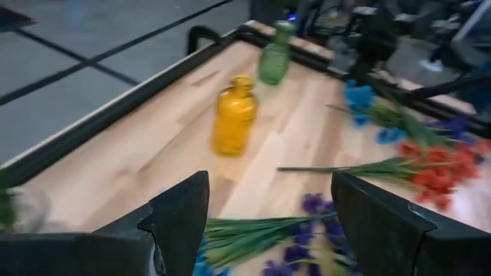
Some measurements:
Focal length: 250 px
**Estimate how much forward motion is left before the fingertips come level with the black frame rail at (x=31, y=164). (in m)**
0.187 metres

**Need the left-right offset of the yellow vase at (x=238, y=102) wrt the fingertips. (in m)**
left: 0.025 metres

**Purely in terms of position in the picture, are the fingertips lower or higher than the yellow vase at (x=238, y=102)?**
lower

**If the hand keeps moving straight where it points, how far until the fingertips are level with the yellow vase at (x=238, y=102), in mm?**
252 millimetres

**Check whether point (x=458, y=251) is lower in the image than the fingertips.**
yes

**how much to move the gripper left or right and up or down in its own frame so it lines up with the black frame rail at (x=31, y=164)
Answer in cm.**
left: 28.7 centimetres; down: 8.1 centimetres

